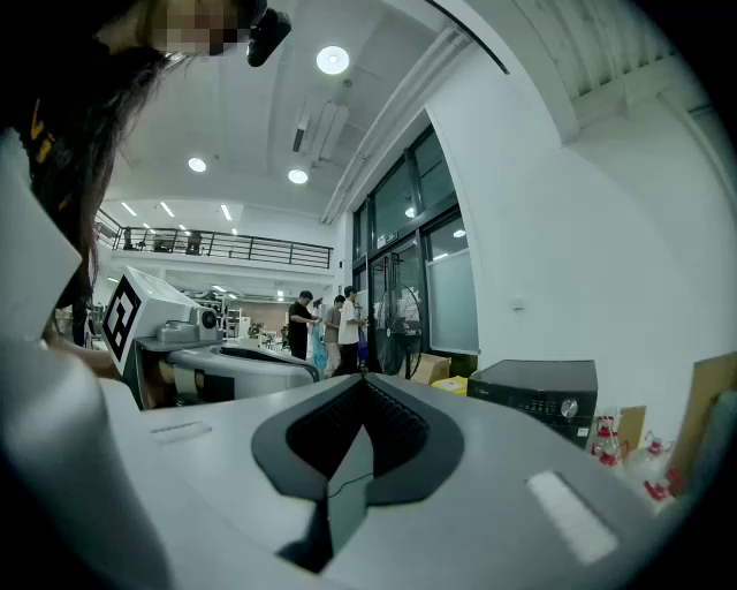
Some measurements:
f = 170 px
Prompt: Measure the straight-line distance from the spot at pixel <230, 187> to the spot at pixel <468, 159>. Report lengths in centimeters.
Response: About 593.2 cm.

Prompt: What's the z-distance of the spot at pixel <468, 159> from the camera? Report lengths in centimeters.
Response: About 145.7 cm.

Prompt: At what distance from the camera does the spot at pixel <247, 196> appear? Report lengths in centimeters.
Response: About 431.6 cm.

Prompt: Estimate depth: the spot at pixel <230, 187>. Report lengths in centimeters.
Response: About 397.8 cm.

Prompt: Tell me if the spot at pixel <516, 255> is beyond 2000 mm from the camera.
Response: No.

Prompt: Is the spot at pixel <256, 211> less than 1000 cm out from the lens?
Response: Yes.

